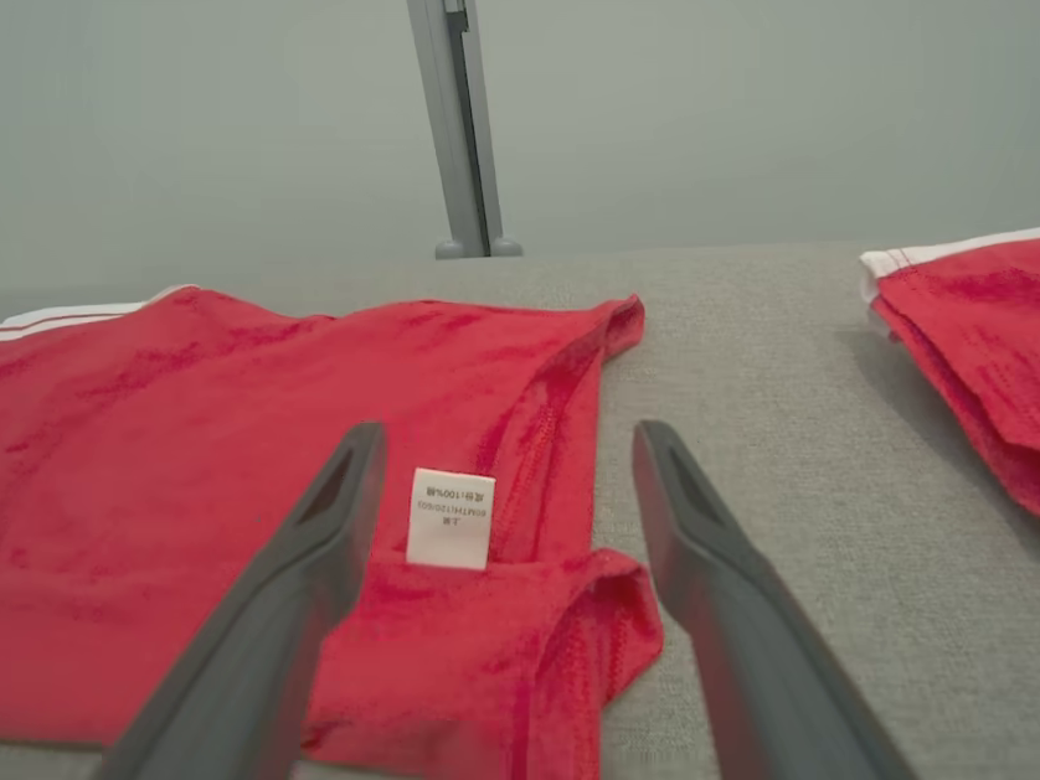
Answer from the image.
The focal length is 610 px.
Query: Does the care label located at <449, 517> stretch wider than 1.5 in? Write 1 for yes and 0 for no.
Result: 0
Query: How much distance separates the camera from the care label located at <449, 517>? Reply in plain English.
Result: The depth of the care label located at <449, 517> is 19.2 cm.
